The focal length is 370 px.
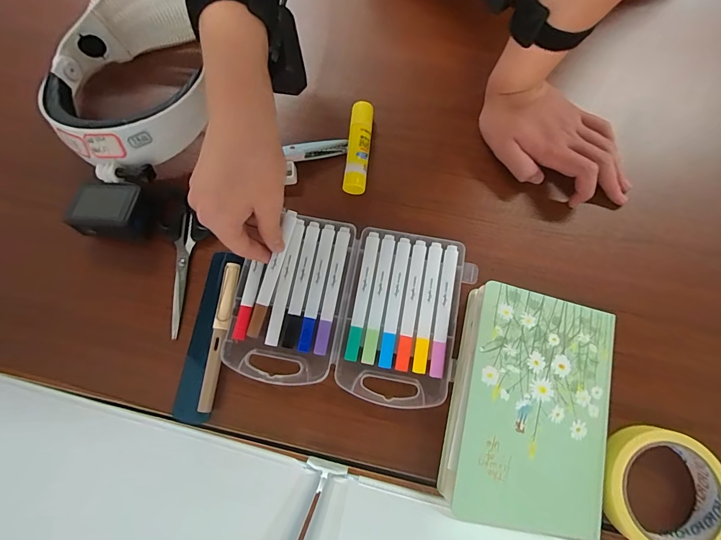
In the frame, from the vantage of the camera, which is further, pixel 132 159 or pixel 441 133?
pixel 441 133

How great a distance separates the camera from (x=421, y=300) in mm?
358

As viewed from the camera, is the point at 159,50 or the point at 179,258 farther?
the point at 159,50

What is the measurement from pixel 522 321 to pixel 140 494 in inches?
31.11

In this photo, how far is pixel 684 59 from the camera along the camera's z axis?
461 millimetres

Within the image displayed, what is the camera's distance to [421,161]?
0.42 metres

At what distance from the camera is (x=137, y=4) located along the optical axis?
1.360ft

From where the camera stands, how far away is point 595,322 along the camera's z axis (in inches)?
13.33

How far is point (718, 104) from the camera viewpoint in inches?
17.05

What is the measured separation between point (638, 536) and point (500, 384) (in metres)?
0.15

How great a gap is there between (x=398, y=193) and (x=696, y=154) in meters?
0.33

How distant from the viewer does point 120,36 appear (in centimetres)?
42.7

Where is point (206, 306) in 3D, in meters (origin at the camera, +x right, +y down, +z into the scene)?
(-0.155, 0.036, 0.376)

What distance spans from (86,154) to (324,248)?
10.07 inches

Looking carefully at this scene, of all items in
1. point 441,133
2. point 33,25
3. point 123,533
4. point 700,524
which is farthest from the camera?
point 123,533

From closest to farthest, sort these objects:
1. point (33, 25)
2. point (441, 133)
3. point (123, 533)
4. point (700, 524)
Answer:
1. point (700, 524)
2. point (441, 133)
3. point (33, 25)
4. point (123, 533)

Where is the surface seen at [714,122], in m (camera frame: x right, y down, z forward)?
(0.402, -0.168, 0.426)

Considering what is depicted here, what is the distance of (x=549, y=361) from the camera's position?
322 mm

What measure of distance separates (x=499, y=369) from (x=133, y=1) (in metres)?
0.54

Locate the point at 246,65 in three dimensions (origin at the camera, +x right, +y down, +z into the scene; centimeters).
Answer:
(-8.4, -15.1, 27.5)

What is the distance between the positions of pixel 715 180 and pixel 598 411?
0.962ft

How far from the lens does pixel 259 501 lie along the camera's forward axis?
774mm

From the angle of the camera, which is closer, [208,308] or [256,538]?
[208,308]
